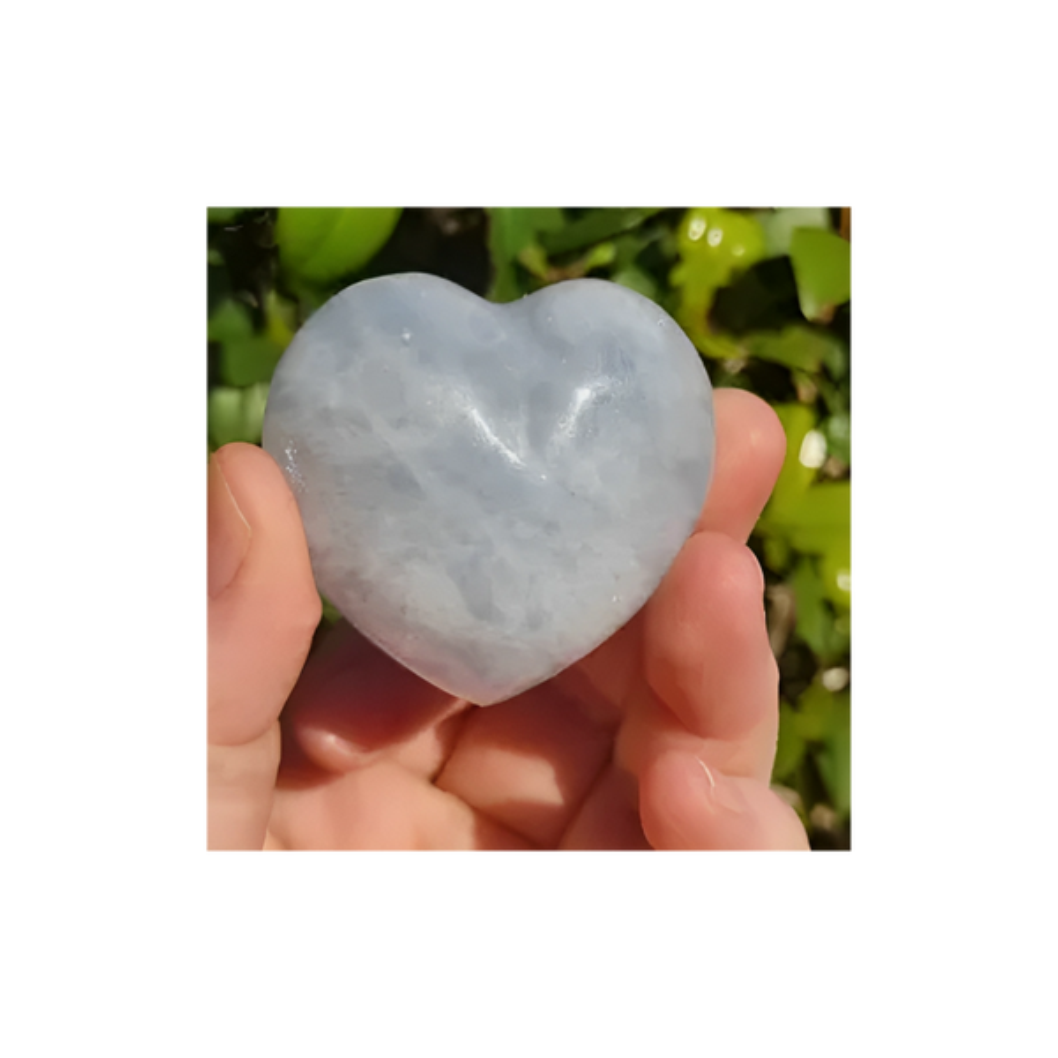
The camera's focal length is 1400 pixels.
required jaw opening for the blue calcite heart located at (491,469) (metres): 0.060
